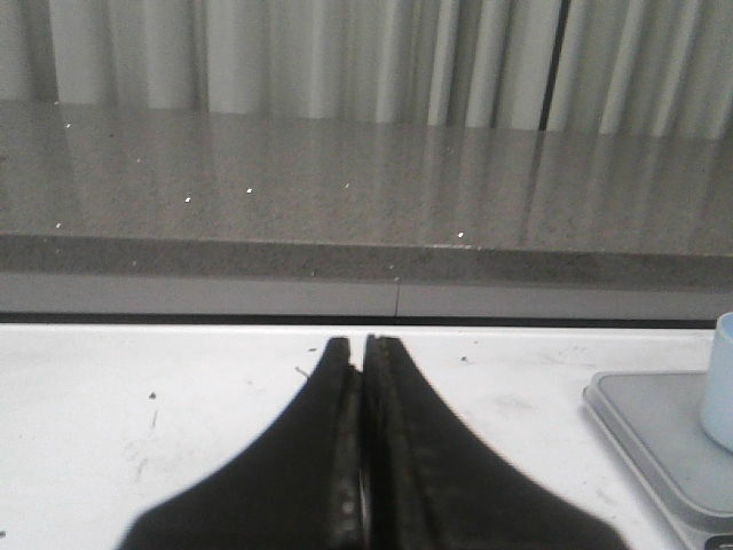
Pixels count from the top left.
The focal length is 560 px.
The spot at pixel [118, 219] sits 56 centimetres from the camera.
The spot at pixel [633, 233] sits 63 centimetres from the camera.
The spot at pixel [312, 108] appears at a camera distance of 113 centimetres.
The z-distance from the camera to the spot at pixel [471, 267] is 57 centimetres.
The segment joining the spot at pixel [357, 114] and the spot at pixel [312, 108] has a length of 10 centimetres.
The camera's distance to the spot at pixel [357, 114] comes out to 117 centimetres.
